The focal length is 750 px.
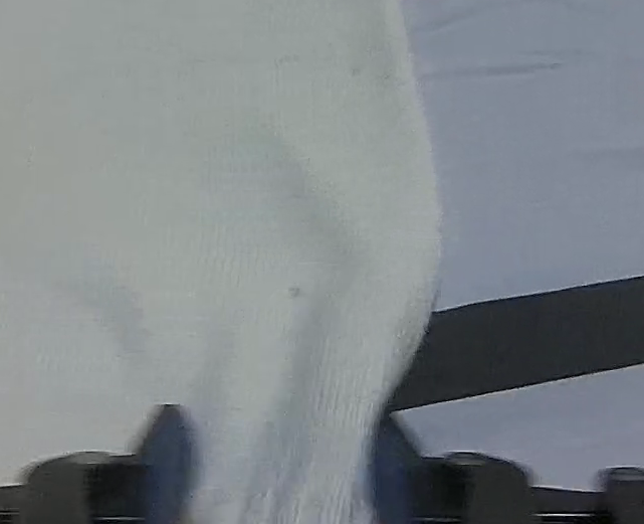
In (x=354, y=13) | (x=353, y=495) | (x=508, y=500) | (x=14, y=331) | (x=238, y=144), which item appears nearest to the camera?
(x=508, y=500)

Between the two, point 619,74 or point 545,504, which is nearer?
point 545,504

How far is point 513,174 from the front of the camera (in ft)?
0.640

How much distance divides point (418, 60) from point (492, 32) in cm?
2.9

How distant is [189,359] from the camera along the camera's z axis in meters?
0.169

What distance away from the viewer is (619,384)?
158 millimetres

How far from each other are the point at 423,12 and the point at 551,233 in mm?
96

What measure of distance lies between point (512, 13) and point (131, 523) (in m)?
0.204

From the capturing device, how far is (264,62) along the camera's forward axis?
0.227m

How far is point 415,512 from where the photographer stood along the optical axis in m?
0.095

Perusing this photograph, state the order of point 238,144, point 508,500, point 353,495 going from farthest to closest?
point 238,144
point 353,495
point 508,500

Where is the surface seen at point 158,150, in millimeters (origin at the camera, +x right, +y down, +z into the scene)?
(-47, -32, 209)

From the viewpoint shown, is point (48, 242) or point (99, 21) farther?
point (99, 21)

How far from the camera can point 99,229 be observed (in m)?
0.194

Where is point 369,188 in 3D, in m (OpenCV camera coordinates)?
(0.012, -0.019, 0.195)

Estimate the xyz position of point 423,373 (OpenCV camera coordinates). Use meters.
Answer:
(0.022, 0.025, 0.163)

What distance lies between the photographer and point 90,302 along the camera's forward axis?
18.0 centimetres

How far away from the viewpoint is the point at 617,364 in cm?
16.0

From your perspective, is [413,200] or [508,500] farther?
[413,200]

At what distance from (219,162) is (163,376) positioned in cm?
6.6

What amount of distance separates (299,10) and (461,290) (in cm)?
12.0

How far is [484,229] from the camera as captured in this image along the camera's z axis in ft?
0.608
